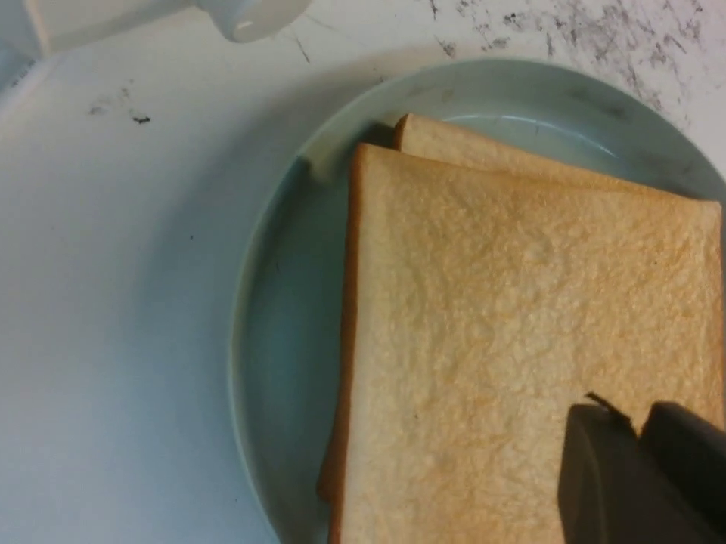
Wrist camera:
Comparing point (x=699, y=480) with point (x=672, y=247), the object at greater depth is point (x=672, y=247).
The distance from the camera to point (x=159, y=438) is 18.8cm.
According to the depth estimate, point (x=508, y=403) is 18.7cm from the camera.
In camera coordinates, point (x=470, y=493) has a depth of 17.9cm.
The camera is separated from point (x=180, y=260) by 19.8cm.
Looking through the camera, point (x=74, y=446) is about 18.1cm away.
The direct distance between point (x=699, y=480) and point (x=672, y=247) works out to 13.5cm.
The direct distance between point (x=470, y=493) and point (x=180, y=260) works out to 10.3cm.
